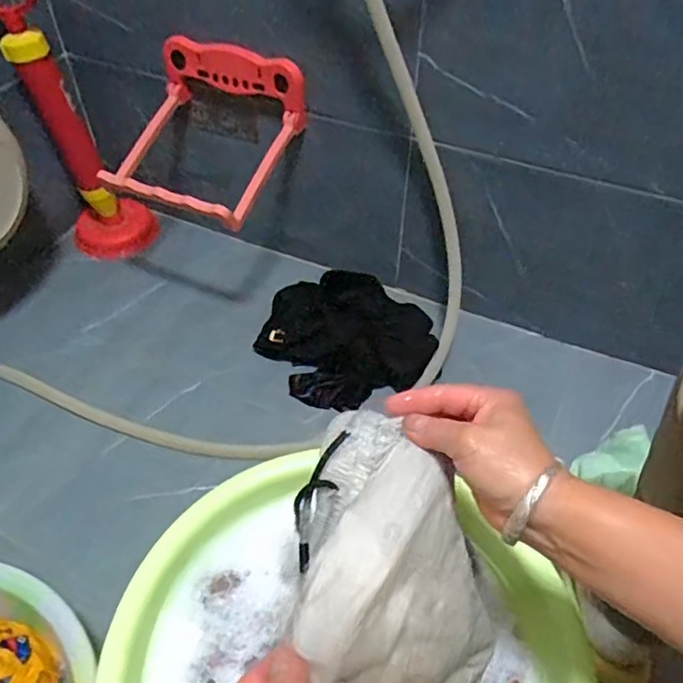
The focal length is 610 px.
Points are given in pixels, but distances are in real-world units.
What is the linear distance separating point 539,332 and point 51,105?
0.893 metres

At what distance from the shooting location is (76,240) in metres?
1.102

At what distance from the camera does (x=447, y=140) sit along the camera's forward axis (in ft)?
2.685

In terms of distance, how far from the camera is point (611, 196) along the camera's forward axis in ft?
2.555

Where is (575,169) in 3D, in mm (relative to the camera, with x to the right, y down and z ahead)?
(298, -220, 775)

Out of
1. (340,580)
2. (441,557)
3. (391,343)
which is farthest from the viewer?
(391,343)

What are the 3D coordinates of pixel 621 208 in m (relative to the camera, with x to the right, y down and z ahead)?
(0.362, -0.172, 0.787)

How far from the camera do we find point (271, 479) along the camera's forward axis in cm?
62.6

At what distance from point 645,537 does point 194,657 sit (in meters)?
0.411

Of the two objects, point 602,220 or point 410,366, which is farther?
point 410,366

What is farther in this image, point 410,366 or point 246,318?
point 246,318

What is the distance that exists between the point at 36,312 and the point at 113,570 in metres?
0.474

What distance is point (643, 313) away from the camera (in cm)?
88.3

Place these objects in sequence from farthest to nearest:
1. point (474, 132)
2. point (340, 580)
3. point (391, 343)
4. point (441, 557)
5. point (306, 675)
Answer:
1. point (391, 343)
2. point (474, 132)
3. point (441, 557)
4. point (340, 580)
5. point (306, 675)

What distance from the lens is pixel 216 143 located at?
1027mm

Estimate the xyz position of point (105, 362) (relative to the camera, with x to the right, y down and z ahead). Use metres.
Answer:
(-0.369, 0.033, 0.954)

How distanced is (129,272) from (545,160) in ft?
2.366

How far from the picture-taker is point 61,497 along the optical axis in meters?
0.799

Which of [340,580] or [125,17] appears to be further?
[125,17]

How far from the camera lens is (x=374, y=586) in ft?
1.210

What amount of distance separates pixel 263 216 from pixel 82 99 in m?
0.358

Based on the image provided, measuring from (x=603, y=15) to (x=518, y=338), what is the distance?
1.593ft

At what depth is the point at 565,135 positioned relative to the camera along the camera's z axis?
29.36 inches
